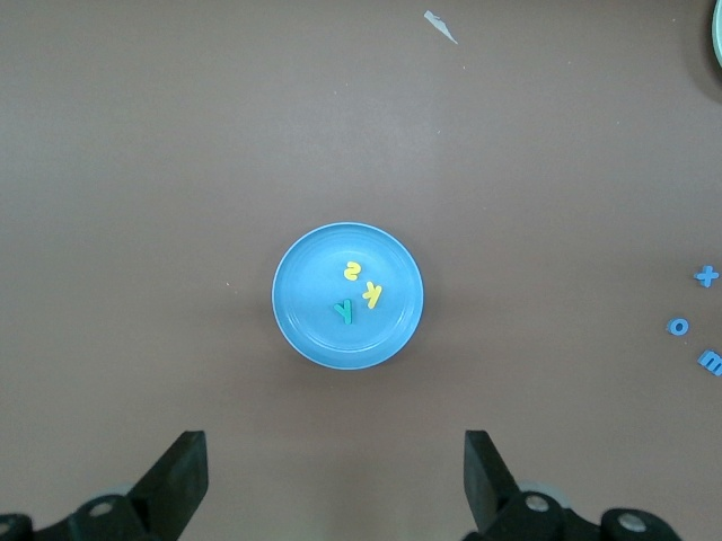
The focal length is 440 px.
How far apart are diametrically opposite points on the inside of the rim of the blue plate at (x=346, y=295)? Roughly 18.5 centimeters
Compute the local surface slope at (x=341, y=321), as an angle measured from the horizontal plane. Roughly 5°
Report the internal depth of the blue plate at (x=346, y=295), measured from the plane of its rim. Roughly 1.9 centimeters
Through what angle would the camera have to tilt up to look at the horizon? Roughly 82°
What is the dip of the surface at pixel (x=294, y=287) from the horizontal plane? Roughly 19°
